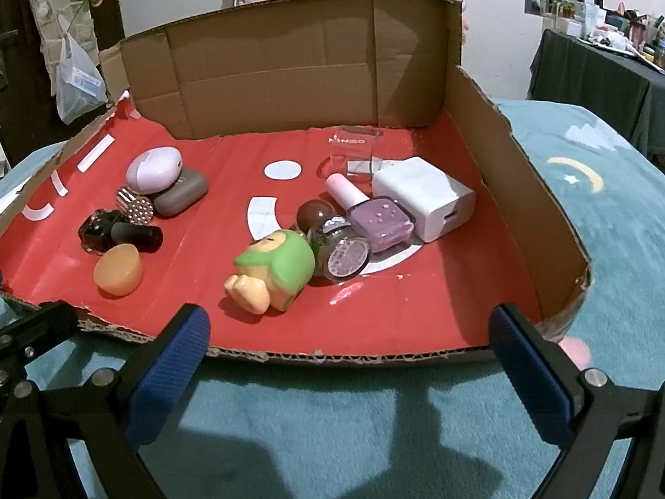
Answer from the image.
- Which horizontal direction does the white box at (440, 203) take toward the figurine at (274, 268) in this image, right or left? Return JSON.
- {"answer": "left"}
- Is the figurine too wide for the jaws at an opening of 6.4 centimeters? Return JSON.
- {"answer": false}
